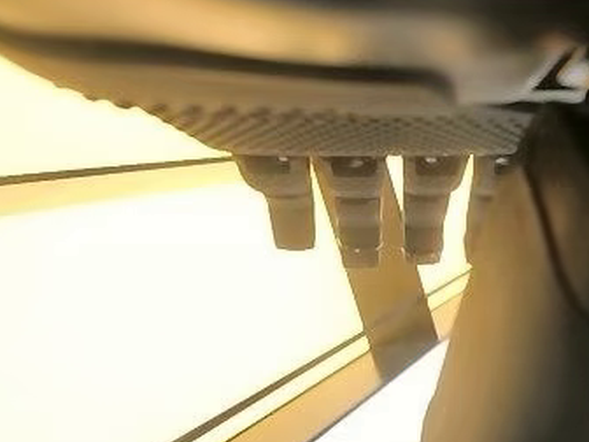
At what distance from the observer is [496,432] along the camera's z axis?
60mm

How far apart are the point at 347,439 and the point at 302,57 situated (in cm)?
48.1

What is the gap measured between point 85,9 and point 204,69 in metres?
0.011

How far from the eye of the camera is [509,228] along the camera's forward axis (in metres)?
0.059

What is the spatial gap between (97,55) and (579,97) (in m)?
0.052

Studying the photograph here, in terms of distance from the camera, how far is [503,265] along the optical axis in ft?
0.194

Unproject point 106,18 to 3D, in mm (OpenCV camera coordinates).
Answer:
(-17, -19, 59)

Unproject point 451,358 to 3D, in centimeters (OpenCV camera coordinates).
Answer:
(2.2, 2.0, 7.3)

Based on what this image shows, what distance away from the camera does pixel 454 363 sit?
0.071 m

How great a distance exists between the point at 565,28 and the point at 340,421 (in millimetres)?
529

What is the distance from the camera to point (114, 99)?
74 mm

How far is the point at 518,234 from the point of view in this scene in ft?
0.188

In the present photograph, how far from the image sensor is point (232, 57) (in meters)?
0.061

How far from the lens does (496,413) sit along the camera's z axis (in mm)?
60

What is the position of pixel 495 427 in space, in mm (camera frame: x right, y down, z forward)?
(24, 26, 60)

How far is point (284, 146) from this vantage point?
8.5cm

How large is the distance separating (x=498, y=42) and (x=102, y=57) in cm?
4.1
